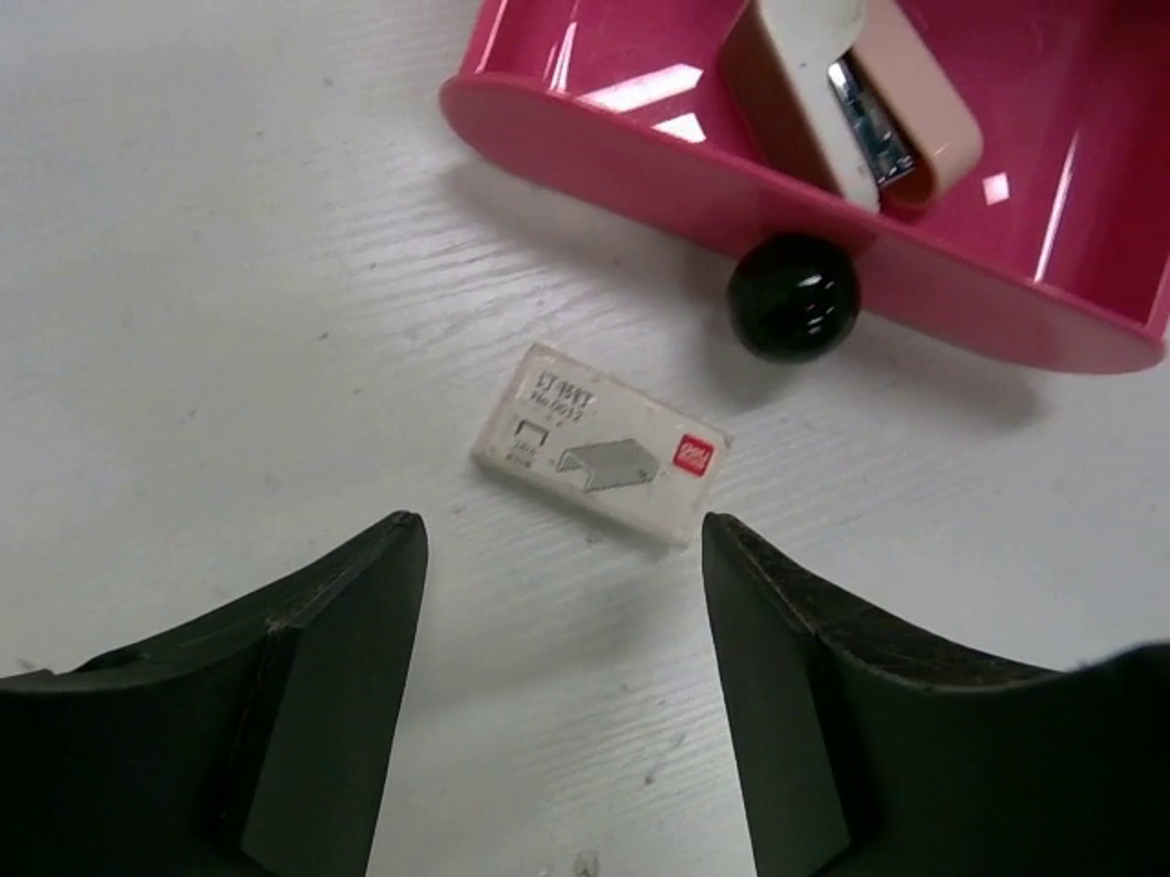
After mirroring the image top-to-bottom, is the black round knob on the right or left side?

right

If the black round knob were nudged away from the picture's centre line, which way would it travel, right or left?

right

